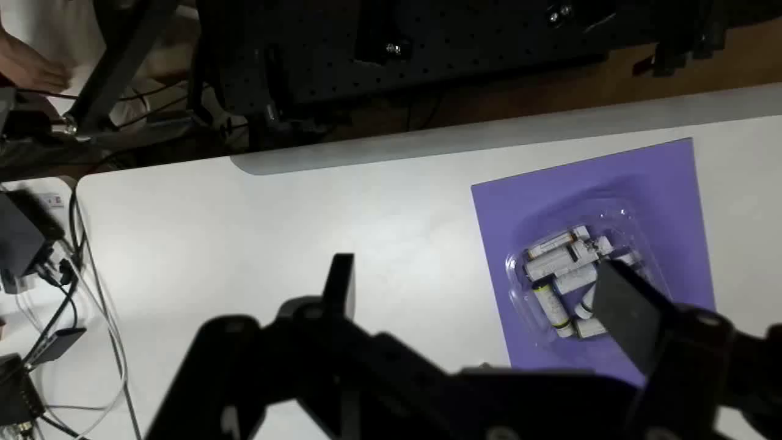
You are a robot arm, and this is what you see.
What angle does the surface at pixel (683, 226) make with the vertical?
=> About 89°.
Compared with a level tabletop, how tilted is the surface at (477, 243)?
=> About 0°.
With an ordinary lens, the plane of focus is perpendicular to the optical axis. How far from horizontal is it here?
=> About 19°.
